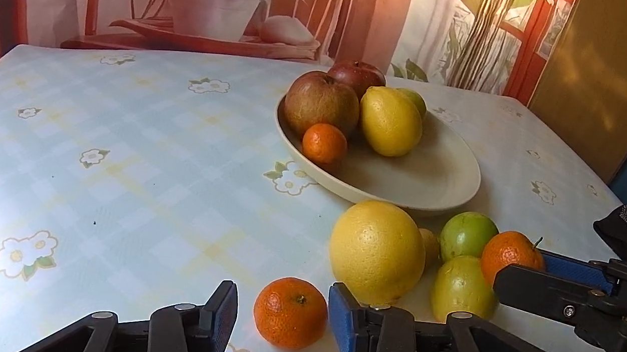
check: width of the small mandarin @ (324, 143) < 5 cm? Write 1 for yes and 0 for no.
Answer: 1
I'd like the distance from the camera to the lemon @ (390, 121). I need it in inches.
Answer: 11.7 in
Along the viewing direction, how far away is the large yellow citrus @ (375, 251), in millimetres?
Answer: 190 mm
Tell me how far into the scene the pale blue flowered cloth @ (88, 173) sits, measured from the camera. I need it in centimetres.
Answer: 25.6 cm
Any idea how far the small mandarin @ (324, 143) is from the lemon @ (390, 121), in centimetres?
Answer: 6.9 cm
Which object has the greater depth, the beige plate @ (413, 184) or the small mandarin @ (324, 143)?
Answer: the beige plate
